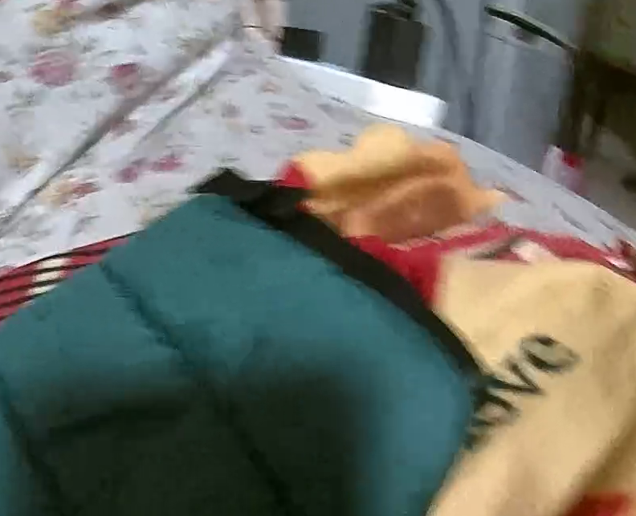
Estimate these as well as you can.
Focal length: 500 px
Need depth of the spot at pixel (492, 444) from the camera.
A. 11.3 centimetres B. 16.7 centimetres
A.

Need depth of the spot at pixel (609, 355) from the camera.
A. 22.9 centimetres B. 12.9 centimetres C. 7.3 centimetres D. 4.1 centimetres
B.

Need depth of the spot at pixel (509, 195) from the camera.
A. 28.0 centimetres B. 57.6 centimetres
A.

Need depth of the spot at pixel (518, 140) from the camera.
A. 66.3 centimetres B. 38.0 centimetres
A.

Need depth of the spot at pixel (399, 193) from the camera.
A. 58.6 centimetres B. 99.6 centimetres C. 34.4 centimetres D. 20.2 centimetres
D.

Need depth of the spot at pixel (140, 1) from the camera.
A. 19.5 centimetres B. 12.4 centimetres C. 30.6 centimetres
C.

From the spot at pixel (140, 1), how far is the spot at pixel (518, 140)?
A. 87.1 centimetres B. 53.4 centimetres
B.

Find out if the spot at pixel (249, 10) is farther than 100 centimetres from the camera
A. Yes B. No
B.

